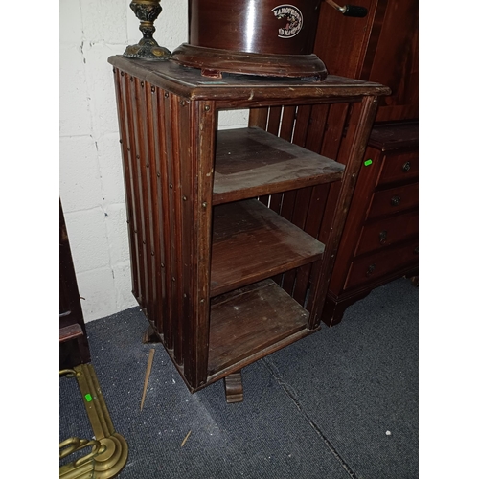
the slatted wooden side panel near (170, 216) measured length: 668 millimeters
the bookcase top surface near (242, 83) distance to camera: 927 millimeters
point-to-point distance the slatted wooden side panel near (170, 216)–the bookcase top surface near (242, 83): 321 millimeters
